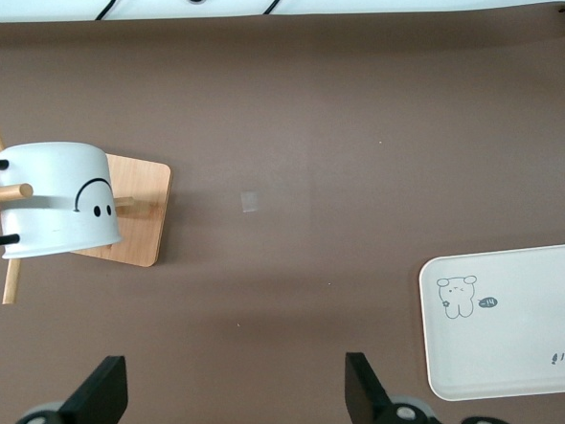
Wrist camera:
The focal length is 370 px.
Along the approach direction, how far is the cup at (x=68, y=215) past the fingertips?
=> 13.4 centimetres
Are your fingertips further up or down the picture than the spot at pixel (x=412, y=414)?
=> Up
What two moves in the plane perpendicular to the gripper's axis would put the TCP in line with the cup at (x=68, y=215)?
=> Left 14.3 centimetres, then up 5.6 centimetres
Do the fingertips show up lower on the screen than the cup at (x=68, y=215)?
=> Yes
